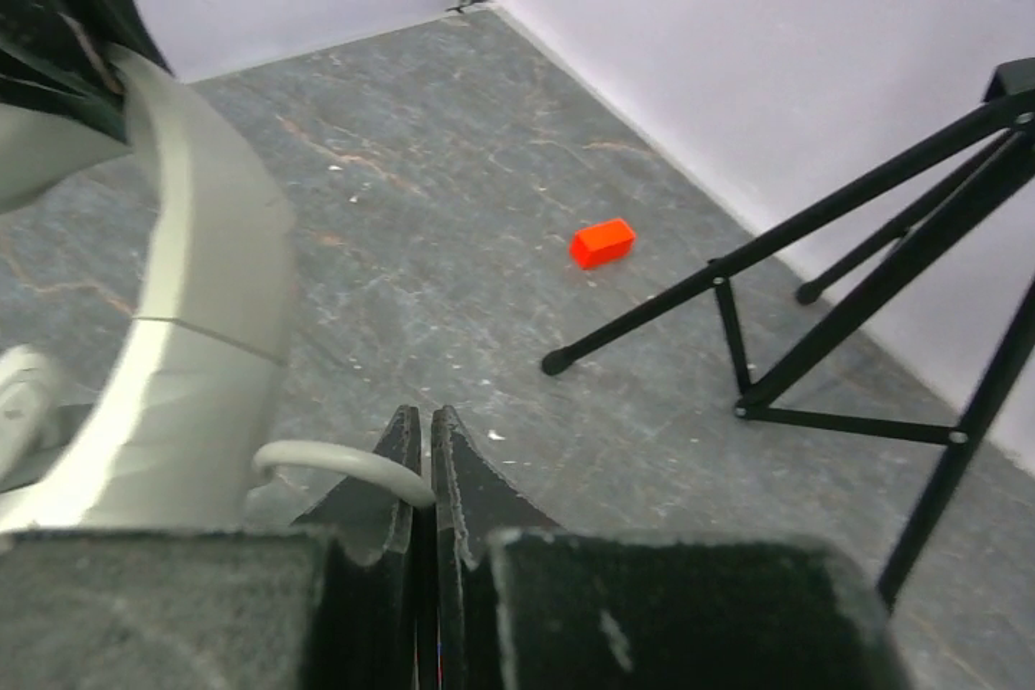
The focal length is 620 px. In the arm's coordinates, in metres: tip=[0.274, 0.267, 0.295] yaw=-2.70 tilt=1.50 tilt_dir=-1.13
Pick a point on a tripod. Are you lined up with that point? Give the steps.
Tripod: pixel (968, 194)
Spot straight below the gripper: (390, 639)
Gap right in the picture ≈ 0.264 m
Gap up in the picture ≈ 0.161 m
Picture right, in the arm's axes = (cos(yaw), sin(yaw)) = (cos(-2.70), sin(-2.70)) = (-0.904, -0.427)
Picture up, in the arm's axes = (-sin(yaw), cos(yaw)) = (0.427, -0.904)
Move = gap right × picture right + gap up × picture up = 0.264 × (-0.904, -0.427) + 0.161 × (0.427, -0.904) = (-0.170, -0.258) m
Goal = tip + move = (0.274, 0.267) + (-0.170, -0.258) = (0.104, 0.009) m
Length of the move = √((-0.170)² + (-0.258)²) = 0.309 m
Lined up (within 0.02 m)? 0.309 ≥ 0.02, so no
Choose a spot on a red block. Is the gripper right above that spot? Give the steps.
Red block: pixel (600, 245)
Spot straight below the gripper: (390, 639)
Gap right in the picture ≈ 0.171 m
Gap up in the picture ≈ 0.319 m
Picture right, in the arm's axes = (cos(yaw), sin(yaw)) = (cos(-2.70), sin(-2.70)) = (-0.904, -0.427)
Picture up, in the arm's axes = (-sin(yaw), cos(yaw)) = (0.427, -0.904)
Move = gap right × picture right + gap up × picture up = 0.171 × (-0.904, -0.427) + 0.319 × (0.427, -0.904) = (-0.018, -0.361) m
Goal = tip + move = (0.274, 0.267) + (-0.018, -0.361) = (0.256, -0.094) m
Length of the move = √((-0.018)² + (-0.361)²) = 0.361 m
Lined up (within 0.02 m)? 0.361 ≥ 0.02, so no
